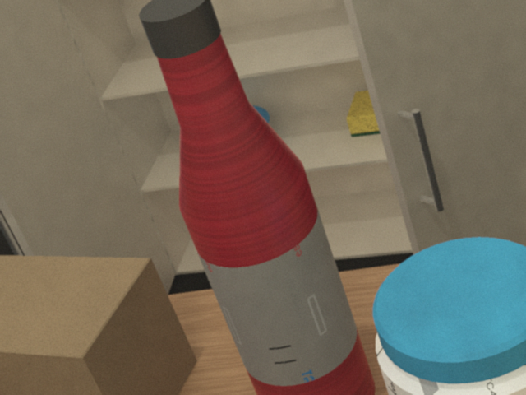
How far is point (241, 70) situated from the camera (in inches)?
68.98

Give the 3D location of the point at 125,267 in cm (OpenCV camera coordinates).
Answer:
(-7.4, 3.8, 55.9)

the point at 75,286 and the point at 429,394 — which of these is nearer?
the point at 429,394

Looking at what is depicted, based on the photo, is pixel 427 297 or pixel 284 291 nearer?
pixel 427 297

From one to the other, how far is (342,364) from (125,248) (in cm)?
136.2

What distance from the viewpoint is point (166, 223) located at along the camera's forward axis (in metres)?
2.02

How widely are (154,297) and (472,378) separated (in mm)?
225

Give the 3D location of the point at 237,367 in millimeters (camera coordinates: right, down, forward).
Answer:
(-15, 96, 589)

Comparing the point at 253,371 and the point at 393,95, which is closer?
the point at 253,371

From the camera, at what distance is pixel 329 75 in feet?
6.34

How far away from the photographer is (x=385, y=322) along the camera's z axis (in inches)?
15.98

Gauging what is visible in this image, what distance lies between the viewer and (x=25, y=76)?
159.3 centimetres

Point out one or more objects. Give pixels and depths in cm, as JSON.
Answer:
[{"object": "bottle", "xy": [254, 218], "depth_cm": 45.2}]

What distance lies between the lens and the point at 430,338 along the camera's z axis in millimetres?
391

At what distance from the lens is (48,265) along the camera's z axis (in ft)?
1.92

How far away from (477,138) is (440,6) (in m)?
0.22

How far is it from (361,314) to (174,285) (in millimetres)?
1444

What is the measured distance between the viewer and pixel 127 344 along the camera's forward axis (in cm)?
54.1
